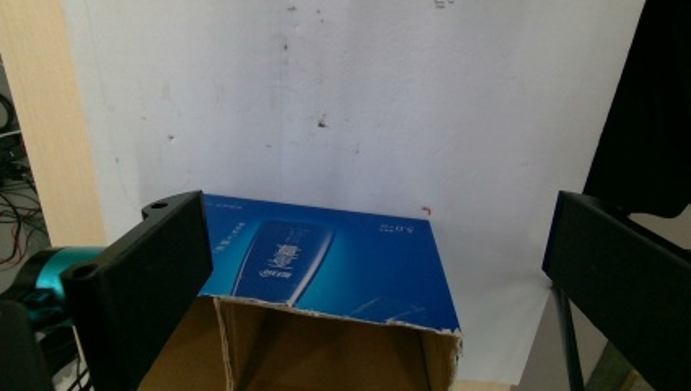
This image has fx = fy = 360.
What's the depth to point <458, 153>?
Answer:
33.5 centimeters
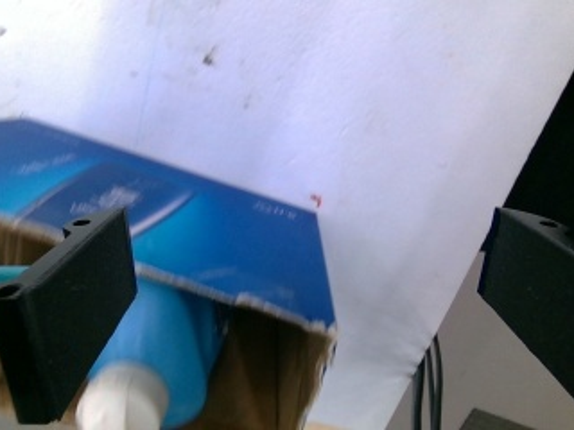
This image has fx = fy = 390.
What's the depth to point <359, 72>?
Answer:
28.7 centimeters
